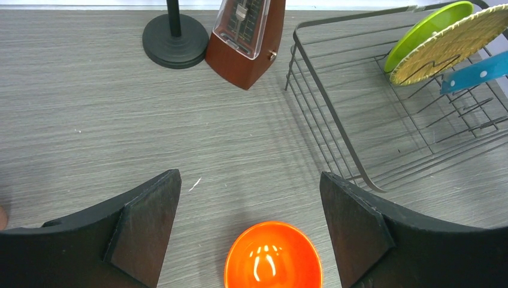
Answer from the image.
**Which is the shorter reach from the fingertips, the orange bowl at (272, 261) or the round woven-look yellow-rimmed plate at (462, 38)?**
It's the orange bowl.

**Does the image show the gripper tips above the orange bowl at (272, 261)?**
Yes.

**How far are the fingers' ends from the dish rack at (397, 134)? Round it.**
Close to 40 centimeters.

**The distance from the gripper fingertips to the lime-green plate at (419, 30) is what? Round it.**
The gap is 40 centimeters.

